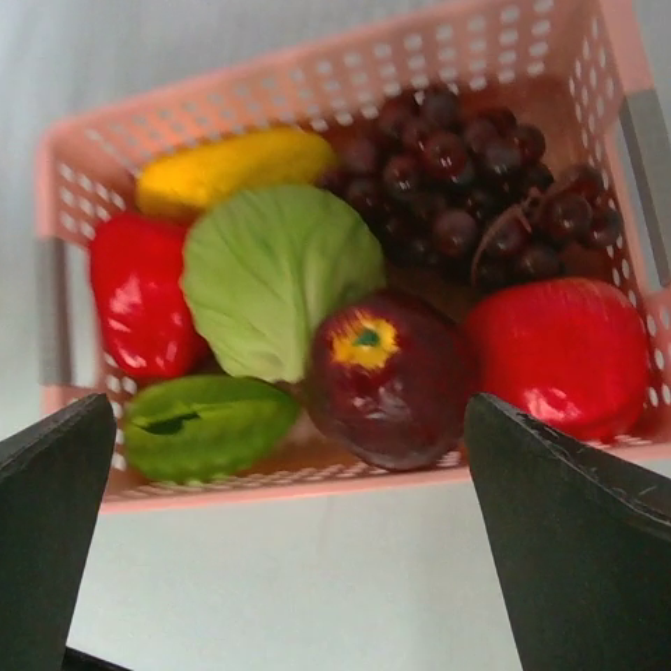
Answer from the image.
Input: I'd like the distance from the camera to the red pepper at 155,345. In centimeters, please. Reply in plain English.
Output: Seen from the camera, the red pepper at 155,345 lies at a depth of 32.1 centimeters.
Input: I'd like the distance from the camera to the dark maroon apple at 390,380. In centimeters, please. Reply in plain English.
Output: Seen from the camera, the dark maroon apple at 390,380 lies at a depth of 21.1 centimeters.
Input: I'd like the distance from the camera to the basket at 543,55. In centimeters, please. Reply in plain English.
Output: Seen from the camera, the basket at 543,55 lies at a depth of 30.1 centimeters.
Input: I'd like the distance from the camera to the lime-green cabbage at 283,248. In centimeters, please. Reply in plain English.
Output: Seen from the camera, the lime-green cabbage at 283,248 lies at a depth of 26.4 centimeters.
Input: If you want to line up with the basket at 543,55, is it a left or a right move? Reply in plain English.
Output: Relative to the end effector, the basket at 543,55 falls on the right.
Input: sideways move needed to align with the lime-green cabbage at 283,248? In centimeters, please. Reply in plain English.
Output: Compared with the fingertips, the lime-green cabbage at 283,248 sits off to the side by 0.3 centimeters left.
Input: Camera view: the dark maroon apple at 390,380 left or right of the gripper? Reply in plain English.
Output: The dark maroon apple at 390,380 is positioned to the gripper's right.
